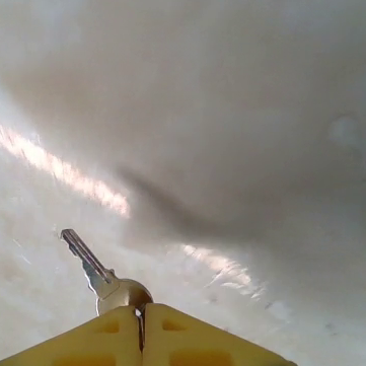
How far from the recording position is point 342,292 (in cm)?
11.9

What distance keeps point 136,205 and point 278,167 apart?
0.134ft

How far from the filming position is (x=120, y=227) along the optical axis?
11.9 cm

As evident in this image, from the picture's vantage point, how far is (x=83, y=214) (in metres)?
0.119

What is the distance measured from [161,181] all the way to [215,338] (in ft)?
0.162

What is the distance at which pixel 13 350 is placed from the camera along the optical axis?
5.47 inches

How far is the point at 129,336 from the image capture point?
7.5 centimetres

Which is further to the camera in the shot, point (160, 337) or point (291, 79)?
point (291, 79)

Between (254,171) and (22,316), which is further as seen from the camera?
(22,316)

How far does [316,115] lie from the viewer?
0.105m

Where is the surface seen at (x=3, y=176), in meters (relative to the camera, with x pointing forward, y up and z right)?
(0.118, 0.002, -0.055)

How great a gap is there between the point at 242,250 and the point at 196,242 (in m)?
0.013

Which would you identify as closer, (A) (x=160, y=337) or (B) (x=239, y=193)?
(A) (x=160, y=337)

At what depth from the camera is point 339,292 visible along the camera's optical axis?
119 millimetres

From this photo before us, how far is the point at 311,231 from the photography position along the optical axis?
0.114m

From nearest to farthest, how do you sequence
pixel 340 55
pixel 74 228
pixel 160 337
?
pixel 160 337 → pixel 340 55 → pixel 74 228

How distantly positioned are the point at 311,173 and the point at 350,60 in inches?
1.15

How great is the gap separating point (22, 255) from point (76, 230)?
22 mm

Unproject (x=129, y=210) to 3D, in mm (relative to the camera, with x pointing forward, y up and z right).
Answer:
(117, -8, -16)

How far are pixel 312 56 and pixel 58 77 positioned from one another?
6.6 centimetres

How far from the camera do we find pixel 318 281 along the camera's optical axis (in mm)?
119

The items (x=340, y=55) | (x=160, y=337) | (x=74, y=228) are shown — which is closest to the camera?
(x=160, y=337)

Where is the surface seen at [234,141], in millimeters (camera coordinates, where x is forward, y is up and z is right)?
(108, 11, 13)
